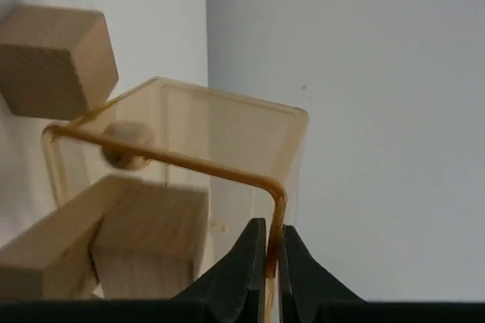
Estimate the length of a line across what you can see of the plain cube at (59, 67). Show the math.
Physical size ≈ 4.1 cm
Edges: (28, 5), (82, 114)
Apparent size = √((82 - 28)² + (114 - 5)²) = 122 px
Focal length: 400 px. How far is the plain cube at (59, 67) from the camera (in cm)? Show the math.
Depth = focal length × physical size / apparent size = 400 × 4.1 / 122 = 13.4 cm
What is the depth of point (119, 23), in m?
0.228
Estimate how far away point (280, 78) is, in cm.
59.8
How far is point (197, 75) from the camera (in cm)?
44.8
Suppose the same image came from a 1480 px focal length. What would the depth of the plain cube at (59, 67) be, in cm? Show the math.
Depth = focal length × physical size / apparent size = 1480 × 4.1 / 122 = 49.7 cm
